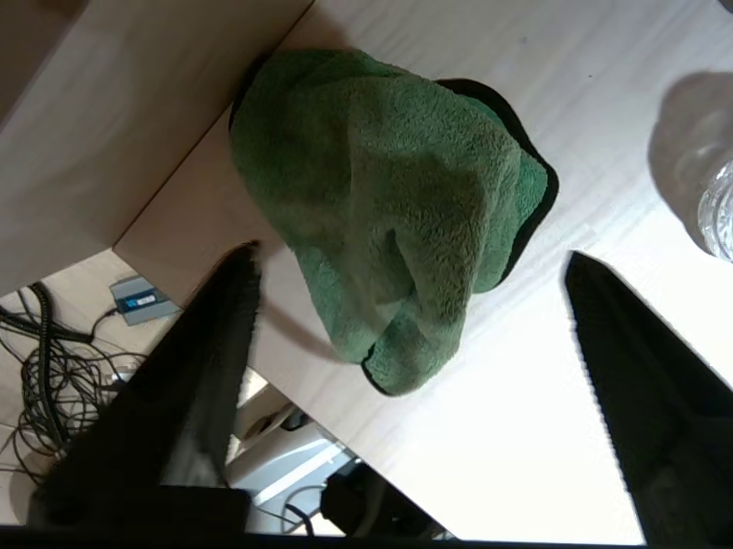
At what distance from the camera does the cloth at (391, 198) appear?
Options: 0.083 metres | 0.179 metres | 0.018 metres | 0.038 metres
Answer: 0.179 metres
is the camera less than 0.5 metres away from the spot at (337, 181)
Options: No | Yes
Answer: Yes
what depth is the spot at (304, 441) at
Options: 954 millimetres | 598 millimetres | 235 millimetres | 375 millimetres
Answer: 954 millimetres
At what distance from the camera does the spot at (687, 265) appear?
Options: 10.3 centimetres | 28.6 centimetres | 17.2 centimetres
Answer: 28.6 centimetres
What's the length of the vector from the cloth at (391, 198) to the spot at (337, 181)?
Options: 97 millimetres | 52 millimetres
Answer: 52 millimetres
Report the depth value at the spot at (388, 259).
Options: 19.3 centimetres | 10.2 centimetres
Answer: 19.3 centimetres
